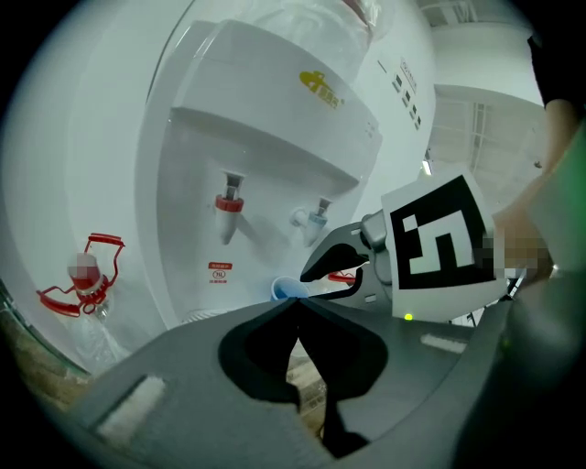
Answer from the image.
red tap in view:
Yes
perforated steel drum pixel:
No perforated steel drum in this image
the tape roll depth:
Tape roll not visible
